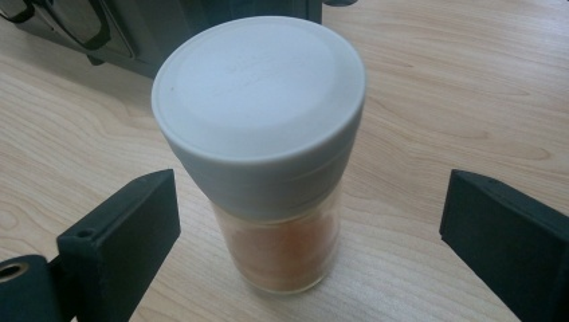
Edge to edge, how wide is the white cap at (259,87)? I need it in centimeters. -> ~5.0 cm
